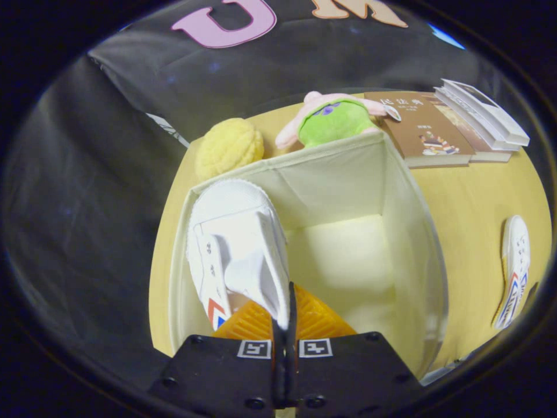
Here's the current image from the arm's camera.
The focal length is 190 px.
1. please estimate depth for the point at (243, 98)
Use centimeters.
59.3
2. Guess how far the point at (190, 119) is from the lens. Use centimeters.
65.8
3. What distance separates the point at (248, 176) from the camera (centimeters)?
19.1
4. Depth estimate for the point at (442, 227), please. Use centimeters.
21.8
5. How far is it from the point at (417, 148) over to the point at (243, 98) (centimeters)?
61.3
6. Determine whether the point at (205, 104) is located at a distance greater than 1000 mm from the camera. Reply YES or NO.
NO
